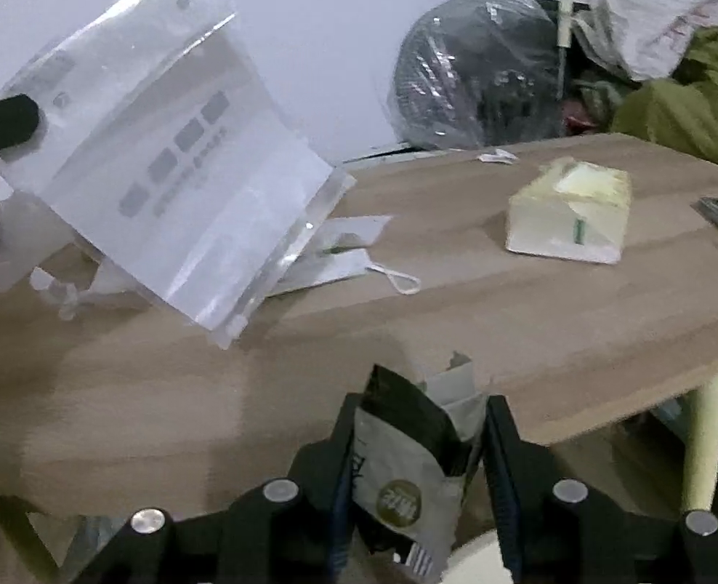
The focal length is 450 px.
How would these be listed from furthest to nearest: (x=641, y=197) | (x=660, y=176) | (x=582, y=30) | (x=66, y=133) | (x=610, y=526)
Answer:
(x=582, y=30)
(x=660, y=176)
(x=641, y=197)
(x=66, y=133)
(x=610, y=526)

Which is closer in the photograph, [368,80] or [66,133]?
[66,133]

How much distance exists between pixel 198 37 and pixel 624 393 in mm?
255

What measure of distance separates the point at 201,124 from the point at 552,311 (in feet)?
0.751

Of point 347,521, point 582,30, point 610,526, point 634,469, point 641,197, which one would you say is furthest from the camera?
point 634,469

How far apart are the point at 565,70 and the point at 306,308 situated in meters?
0.864

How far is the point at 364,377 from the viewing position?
0.815 feet

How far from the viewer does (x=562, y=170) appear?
322 mm

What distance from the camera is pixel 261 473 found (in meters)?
0.199

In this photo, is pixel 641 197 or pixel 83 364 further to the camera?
pixel 641 197

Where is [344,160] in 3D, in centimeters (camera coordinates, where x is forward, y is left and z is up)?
(96.5, 3.8, 29.2)

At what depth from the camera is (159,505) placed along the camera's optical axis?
0.187m

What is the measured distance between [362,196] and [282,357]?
1.057 feet

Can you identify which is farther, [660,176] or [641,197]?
[660,176]

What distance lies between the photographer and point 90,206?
5.94 inches

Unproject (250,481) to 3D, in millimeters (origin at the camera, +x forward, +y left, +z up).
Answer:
(196, 54, -89)

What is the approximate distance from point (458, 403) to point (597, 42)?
3.209 ft

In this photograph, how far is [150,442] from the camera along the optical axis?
228 mm

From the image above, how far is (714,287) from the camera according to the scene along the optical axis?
0.785 feet

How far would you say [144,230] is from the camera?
174 millimetres

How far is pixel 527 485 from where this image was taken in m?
0.077

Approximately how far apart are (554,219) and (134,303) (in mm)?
384

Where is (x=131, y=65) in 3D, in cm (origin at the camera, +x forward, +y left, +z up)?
(14.2, 9.3, 8.7)
